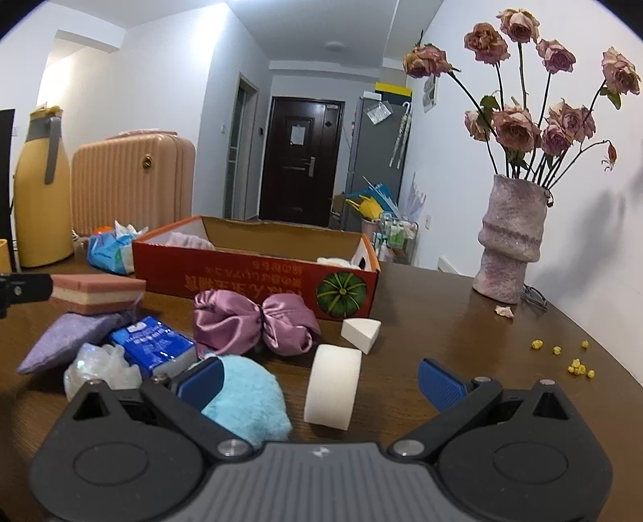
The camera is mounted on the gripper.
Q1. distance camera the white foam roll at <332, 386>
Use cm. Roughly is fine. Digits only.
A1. 18

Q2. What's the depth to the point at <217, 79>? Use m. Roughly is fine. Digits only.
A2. 2.33

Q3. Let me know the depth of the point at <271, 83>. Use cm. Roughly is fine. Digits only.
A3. 391

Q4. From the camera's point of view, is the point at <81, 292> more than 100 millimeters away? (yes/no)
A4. yes

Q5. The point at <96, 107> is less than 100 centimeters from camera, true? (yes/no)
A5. no

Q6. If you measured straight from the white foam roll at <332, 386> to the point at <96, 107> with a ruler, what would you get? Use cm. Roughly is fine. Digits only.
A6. 392

